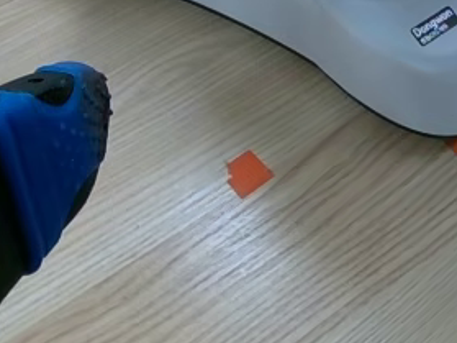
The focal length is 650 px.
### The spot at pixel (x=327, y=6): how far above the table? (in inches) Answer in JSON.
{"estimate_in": 2.4}

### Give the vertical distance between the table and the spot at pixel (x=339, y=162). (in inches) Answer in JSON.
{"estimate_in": 0.0}

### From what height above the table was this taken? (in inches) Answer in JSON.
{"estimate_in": 11.3}

